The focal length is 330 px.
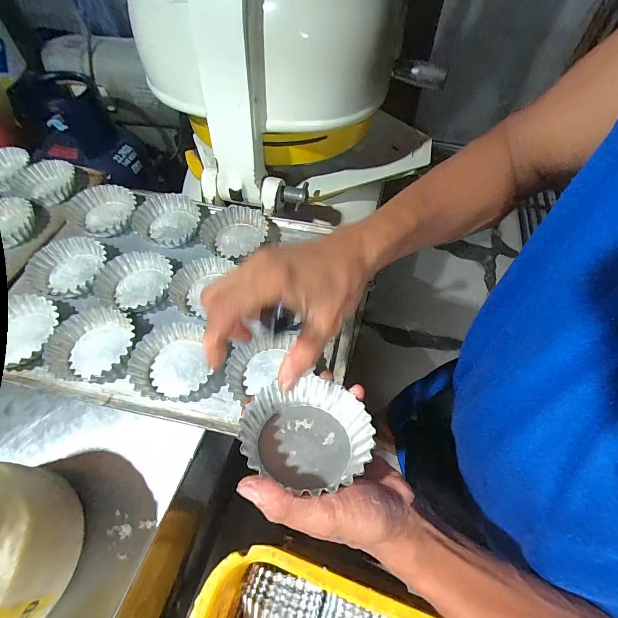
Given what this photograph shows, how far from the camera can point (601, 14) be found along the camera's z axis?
128.7 centimetres

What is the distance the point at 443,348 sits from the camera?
4.583 ft

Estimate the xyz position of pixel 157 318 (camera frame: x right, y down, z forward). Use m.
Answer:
(-0.206, 0.014, 0.462)

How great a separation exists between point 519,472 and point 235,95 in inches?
23.64

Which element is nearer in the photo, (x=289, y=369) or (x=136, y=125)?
(x=289, y=369)

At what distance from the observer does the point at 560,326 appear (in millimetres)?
230

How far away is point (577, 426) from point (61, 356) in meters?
0.522

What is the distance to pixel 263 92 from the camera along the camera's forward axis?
1.691ft

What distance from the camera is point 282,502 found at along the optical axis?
0.207 metres

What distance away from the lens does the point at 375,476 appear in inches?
10.41

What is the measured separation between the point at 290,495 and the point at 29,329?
1.447 ft

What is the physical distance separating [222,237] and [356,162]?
1.223 ft

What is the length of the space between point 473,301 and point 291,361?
140.6 centimetres

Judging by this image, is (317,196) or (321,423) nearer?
(321,423)

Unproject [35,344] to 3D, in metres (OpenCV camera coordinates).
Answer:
(-0.354, 0.047, 0.439)

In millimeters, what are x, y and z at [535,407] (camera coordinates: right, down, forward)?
(173, 75, 248)

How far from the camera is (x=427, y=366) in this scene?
4.443 ft

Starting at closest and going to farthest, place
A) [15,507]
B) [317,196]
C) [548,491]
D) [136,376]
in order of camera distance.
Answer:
[548,491] < [15,507] < [136,376] < [317,196]

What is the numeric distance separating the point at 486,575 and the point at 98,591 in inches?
14.64

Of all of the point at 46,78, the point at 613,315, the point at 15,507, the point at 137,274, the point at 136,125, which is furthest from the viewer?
the point at 136,125

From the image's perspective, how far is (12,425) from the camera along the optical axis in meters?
0.419

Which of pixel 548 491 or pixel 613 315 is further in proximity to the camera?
pixel 548 491

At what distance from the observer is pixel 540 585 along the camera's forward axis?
22.4cm
